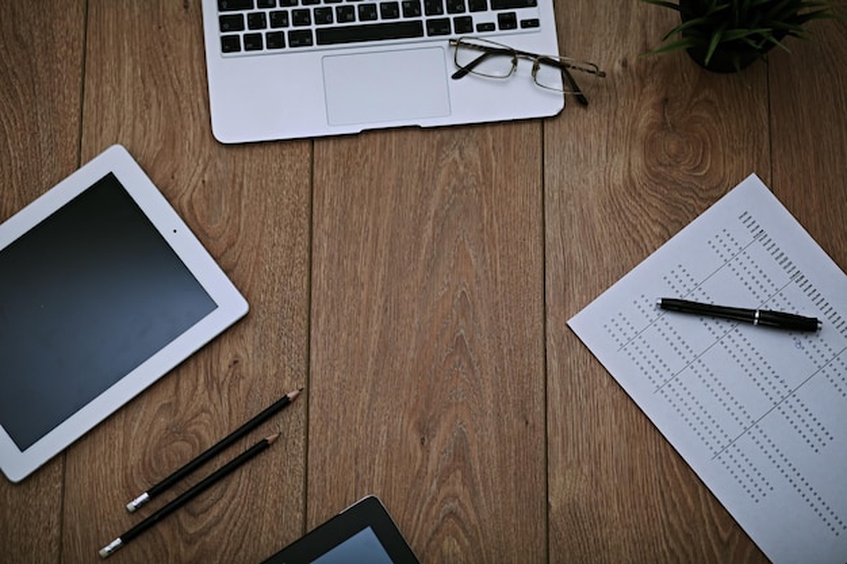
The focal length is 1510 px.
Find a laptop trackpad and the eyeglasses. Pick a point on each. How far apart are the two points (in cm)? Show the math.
Laptop trackpad: at (386, 87), depth: about 130.4 cm
Eyeglasses: at (509, 62), depth: about 130.1 cm
Gap in the image plane: about 10.8 cm
Depth gap = 130.4 - 130.1 = 0.3 cm
Straight-line distance = sqrt(gap in the image plane^2 + depth gap^2) = sqrt(10.8^2 + 0.3^2) = 10.8 cm
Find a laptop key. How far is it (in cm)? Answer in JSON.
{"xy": [370, 33], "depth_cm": 130.5}
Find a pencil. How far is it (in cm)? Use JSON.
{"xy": [187, 495], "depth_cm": 125.0}
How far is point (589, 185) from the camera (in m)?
1.299
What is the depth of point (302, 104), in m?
1.297
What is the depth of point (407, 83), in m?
1.304
